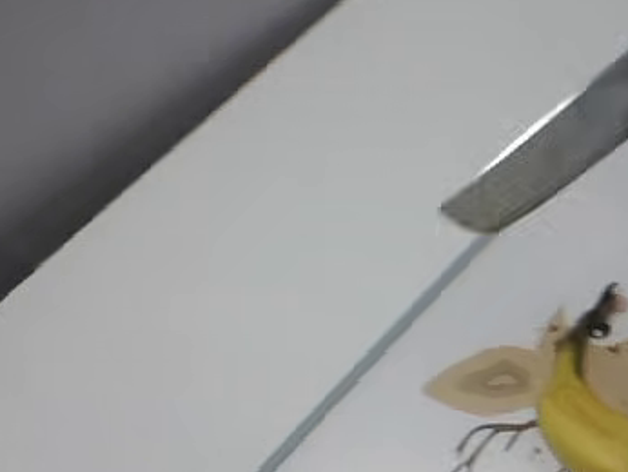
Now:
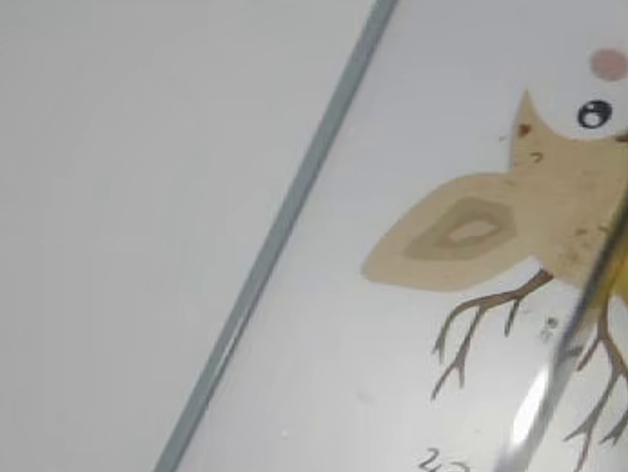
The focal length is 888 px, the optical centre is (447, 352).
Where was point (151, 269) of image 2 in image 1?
[282, 352]
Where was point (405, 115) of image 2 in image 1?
[479, 299]
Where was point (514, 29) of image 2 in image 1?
[561, 267]
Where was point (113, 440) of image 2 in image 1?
[219, 457]
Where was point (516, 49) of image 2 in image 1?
[559, 279]
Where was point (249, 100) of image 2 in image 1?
[381, 264]
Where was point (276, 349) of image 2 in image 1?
[351, 424]
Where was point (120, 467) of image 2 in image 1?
out of view
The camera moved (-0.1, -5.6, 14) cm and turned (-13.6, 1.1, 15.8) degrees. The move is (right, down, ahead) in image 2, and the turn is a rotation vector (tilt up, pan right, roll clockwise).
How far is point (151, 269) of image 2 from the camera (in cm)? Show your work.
Same point in image 1: (282, 352)
Lens distortion: small
With the camera's turn undone = (282, 352) rotated by (13.6, -1.1, -15.8) degrees = (237, 189)
Disparity in x = 237 - 151 = 86 px
Pixels from centre = 237 - 447 = -210 px
Depth = (focal length * move right - pixels from centre * move ahead) / disparity = (888 * (-0.1) - (-210) * 14) / 86 = (-88.8 - (-2940)) / 86 = 2851.2 / 86 = 33.2 cm
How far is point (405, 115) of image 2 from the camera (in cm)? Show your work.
Same point in image 1: (479, 299)
Lens distortion: small
With the camera's turn undone = (479, 299) rotated by (13.6, -1.1, -15.8) degrees = (417, 78)
Disparity in y = 78 - 115 = -37 px
Pixels from centre = 78 - 352 = -274 px
Depth = (focal length * move down - pixels from centre * move ahead) / disparity = (888 * (-5.6) - (-274) * 14) / (-37) = (-4972.8 - (-3836)) / (-37) = -1136.8 / (-37) = 30.7 cm
